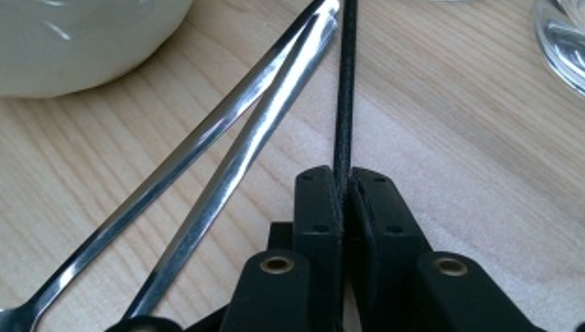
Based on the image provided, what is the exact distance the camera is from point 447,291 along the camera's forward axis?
0.06 m

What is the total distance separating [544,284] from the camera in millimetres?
100

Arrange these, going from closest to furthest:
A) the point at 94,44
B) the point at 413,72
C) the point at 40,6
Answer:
the point at 40,6
the point at 94,44
the point at 413,72

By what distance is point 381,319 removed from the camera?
0.07 metres

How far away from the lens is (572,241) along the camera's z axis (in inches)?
4.10

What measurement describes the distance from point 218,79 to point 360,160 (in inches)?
2.14

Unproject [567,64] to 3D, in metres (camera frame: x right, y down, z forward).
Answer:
(0.085, -0.031, 0.124)

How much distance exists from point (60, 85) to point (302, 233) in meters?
0.09

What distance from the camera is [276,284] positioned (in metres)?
0.07

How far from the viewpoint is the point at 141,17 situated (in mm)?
115

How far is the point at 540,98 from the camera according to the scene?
0.407ft

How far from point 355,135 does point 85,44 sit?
78 millimetres

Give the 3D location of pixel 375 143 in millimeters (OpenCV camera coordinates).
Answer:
(25, -7, 122)

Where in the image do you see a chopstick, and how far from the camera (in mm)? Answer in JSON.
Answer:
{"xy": [345, 57], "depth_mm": 135}

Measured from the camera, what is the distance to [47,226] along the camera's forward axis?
11.8 cm

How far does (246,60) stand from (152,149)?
0.04 metres

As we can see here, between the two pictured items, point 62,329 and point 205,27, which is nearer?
point 62,329
